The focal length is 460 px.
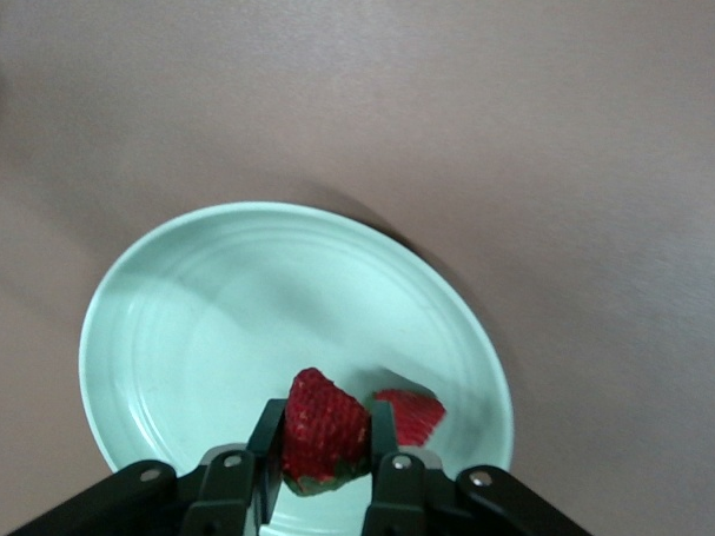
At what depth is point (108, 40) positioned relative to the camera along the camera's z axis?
19.1 centimetres

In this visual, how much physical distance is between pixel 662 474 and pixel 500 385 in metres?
0.10

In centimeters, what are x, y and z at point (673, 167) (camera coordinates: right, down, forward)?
(11.9, -3.8, 17.1)

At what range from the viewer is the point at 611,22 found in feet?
0.53

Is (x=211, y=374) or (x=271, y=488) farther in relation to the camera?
(x=211, y=374)

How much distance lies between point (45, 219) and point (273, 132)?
0.417 feet

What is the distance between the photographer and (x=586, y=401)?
0.20 meters

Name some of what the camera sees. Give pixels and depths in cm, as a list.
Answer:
- pale mint-green plate (212,325): 22.0 cm
- red strawberry (318,423): 13.6 cm

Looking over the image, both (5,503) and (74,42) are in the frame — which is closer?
(74,42)

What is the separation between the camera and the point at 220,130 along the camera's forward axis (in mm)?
195

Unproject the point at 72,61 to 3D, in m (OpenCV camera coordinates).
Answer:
(-0.123, -0.089, 0.196)

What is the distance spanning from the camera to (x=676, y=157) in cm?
17.0

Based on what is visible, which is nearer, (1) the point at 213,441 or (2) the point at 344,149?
(2) the point at 344,149

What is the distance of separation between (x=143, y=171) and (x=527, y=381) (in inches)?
7.82

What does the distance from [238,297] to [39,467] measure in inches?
7.40

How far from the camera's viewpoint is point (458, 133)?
180mm

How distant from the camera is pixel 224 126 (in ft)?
0.64

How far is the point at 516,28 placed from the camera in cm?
16.6
